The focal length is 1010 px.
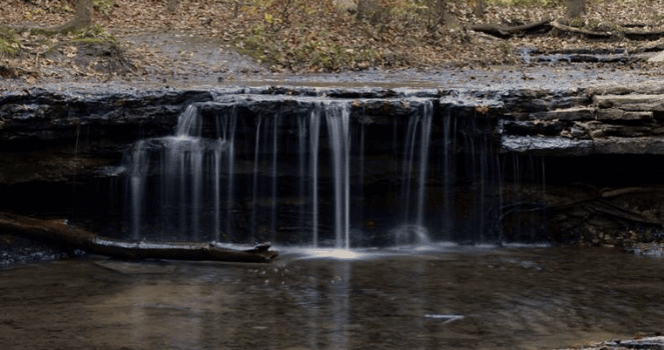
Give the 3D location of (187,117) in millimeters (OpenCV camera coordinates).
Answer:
(-1735, -693, 12137)

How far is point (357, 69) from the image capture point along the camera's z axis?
17.2 meters

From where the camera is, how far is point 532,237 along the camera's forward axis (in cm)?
1274

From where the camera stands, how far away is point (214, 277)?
1034cm

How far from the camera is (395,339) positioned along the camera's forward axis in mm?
8261

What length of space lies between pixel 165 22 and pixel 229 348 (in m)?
12.2

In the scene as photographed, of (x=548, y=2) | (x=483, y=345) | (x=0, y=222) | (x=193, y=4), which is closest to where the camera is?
(x=483, y=345)

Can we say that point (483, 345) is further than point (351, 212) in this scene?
No

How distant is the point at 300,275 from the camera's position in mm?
10610

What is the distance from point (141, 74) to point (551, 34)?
30.9 ft

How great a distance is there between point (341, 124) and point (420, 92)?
112cm

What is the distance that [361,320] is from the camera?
887 cm

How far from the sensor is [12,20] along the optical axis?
57.8 feet

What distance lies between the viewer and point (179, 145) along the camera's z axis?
40.0ft

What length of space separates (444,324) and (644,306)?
6.41 feet

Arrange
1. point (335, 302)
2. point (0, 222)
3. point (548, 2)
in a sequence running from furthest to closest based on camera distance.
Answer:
1. point (548, 2)
2. point (0, 222)
3. point (335, 302)

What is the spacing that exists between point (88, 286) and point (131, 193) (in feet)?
8.12

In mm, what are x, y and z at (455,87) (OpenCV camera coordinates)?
(1636, -1165, 13426)

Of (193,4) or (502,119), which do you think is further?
(193,4)

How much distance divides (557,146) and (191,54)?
7.18 meters

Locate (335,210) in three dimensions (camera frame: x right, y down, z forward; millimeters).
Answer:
(37, 439, 12576)

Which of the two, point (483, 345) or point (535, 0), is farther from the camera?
point (535, 0)

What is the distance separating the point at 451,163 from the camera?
12.6 m
